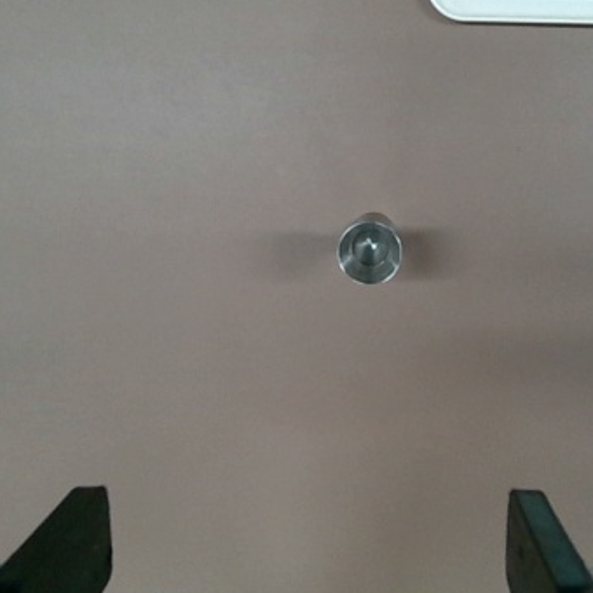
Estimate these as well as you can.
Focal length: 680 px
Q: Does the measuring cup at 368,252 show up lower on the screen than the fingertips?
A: No.
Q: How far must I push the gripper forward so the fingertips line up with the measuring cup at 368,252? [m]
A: The measuring cup at 368,252 is 0.349 metres ahead.
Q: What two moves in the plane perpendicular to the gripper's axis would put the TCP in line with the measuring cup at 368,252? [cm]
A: Move the gripper 2.3 centimetres to the right and 4.9 centimetres up.
